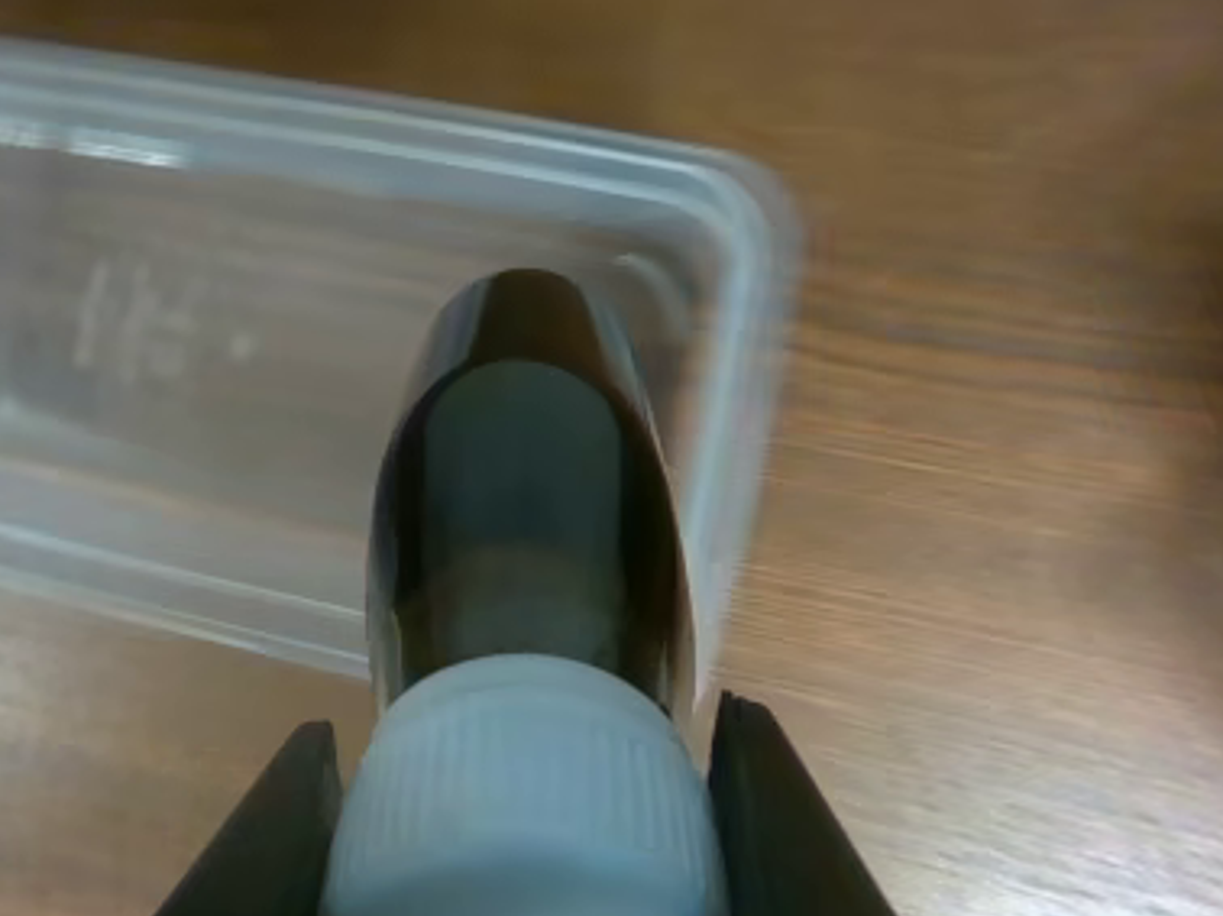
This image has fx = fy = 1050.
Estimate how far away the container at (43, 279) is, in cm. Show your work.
Actual size ≈ 18.9 cm
Edges: (124, 614), (207, 74)
Apparent size = sqrt((207 - 124)^2 + (614 - 74)^2) = 546 px
Depth = focal length * actual size / apparent size = 1050 * 18.9 / 546 = 36.3 cm
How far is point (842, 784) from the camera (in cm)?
32.4
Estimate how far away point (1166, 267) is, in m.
0.305
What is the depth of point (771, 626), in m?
0.327
